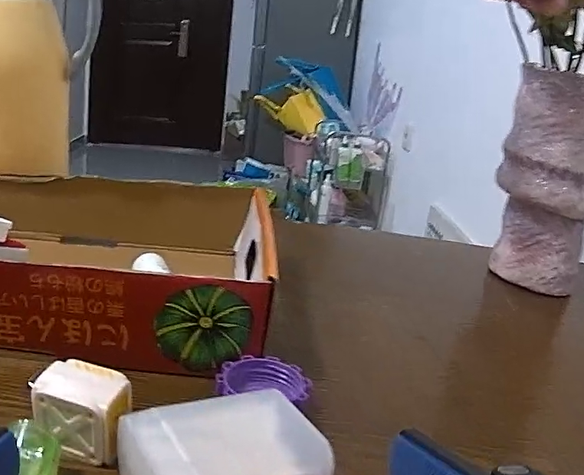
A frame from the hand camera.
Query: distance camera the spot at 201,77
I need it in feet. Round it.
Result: 15 ft
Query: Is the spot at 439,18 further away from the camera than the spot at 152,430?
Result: yes
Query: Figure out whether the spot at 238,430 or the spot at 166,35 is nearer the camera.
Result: the spot at 238,430
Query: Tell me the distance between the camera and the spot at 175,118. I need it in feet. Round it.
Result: 15 ft
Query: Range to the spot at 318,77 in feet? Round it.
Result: 9 ft
